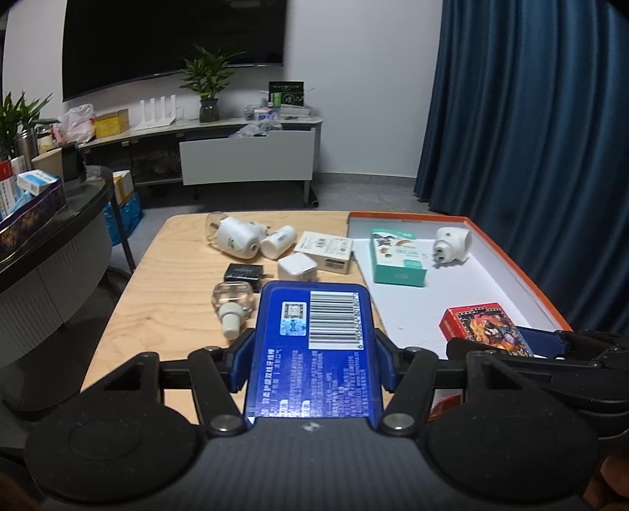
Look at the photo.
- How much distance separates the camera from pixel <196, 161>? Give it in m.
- 1.16 m.
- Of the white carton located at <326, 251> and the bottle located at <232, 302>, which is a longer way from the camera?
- The white carton.
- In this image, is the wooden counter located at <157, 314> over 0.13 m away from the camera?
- Yes.
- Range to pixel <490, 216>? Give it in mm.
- 1161 mm.
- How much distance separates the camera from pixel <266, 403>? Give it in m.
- 0.10 m.
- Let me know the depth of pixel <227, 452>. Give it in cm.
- 5 cm.
